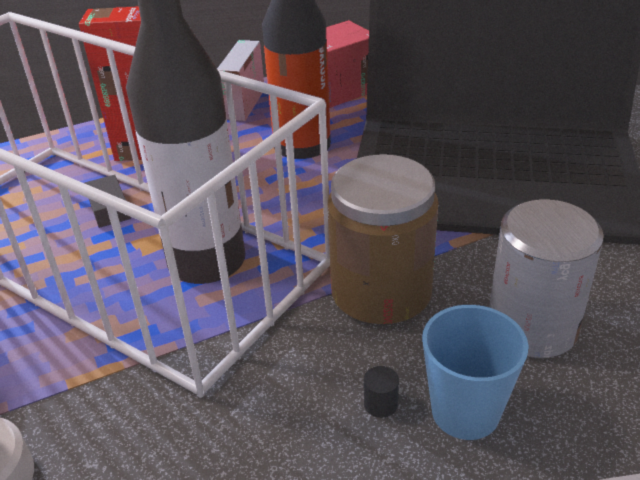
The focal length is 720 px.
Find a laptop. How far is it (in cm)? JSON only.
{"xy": [509, 105], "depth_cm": 83.9}
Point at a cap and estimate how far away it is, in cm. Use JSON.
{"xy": [381, 391], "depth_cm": 52.7}
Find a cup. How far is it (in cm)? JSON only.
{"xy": [472, 354], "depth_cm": 54.2}
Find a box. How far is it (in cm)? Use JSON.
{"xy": [247, 67], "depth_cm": 89.1}
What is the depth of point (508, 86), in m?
0.832
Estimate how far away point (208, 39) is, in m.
1.188
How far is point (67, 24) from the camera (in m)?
1.142
